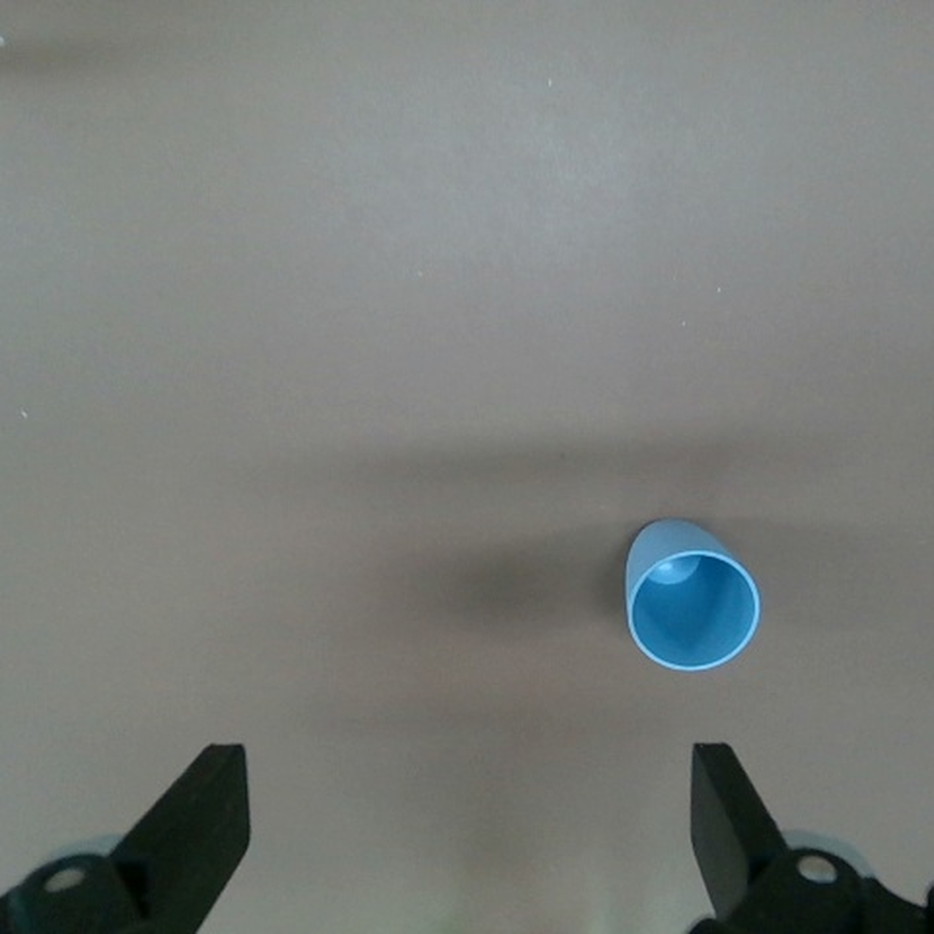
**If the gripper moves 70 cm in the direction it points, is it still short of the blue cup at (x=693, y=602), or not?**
no

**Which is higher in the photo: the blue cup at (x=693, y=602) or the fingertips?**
the blue cup at (x=693, y=602)

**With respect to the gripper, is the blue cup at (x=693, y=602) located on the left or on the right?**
right

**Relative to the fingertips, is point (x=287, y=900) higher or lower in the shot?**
lower

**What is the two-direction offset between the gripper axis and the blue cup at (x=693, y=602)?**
right by 13.1 cm, down by 5.8 cm

